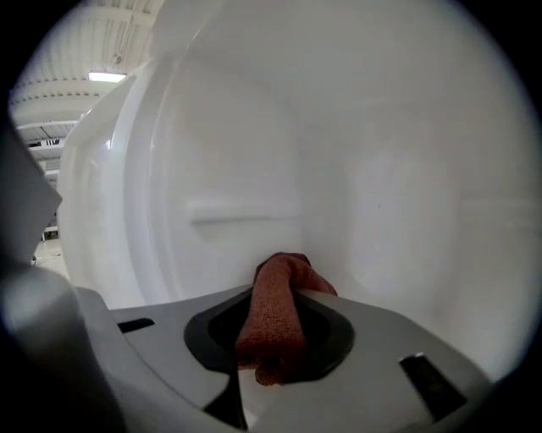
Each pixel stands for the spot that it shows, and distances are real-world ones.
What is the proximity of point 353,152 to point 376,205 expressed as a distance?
0.066m

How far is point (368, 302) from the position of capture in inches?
4.68

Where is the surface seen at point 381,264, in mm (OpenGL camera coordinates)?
(124, -54, -113)

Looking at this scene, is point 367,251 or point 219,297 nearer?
point 219,297

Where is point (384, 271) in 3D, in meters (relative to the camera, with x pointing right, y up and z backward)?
(0.128, -0.062, -0.110)

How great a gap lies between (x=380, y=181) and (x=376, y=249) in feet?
0.245

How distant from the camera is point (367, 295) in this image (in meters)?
0.120

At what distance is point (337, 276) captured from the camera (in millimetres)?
143

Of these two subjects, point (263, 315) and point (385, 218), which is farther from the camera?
point (385, 218)

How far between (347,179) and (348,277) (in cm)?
11.9

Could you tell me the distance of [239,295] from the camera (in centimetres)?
8.2

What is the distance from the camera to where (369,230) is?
0.399ft

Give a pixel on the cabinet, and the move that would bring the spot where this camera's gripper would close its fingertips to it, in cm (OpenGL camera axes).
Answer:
(380,170), offset (12.5, 10.3, -0.3)

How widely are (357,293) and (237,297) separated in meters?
0.146

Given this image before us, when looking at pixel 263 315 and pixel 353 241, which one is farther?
pixel 353 241

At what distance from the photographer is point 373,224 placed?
0.389 feet

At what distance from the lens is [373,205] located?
0.118m

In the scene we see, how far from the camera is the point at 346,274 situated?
137 millimetres
